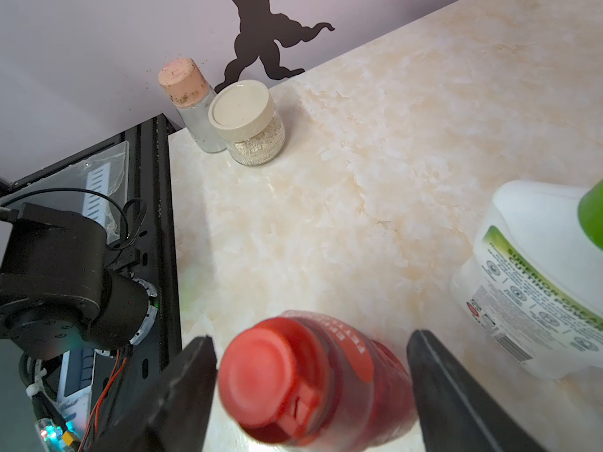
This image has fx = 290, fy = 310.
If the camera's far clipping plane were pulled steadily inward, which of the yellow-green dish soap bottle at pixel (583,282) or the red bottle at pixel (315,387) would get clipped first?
the yellow-green dish soap bottle

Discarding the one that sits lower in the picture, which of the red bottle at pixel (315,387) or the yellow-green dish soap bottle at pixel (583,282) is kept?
the yellow-green dish soap bottle

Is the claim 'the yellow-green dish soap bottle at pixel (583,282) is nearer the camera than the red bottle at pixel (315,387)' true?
no

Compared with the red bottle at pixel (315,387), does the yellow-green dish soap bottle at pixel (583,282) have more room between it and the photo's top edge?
no

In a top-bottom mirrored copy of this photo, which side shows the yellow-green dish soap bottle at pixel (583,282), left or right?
right

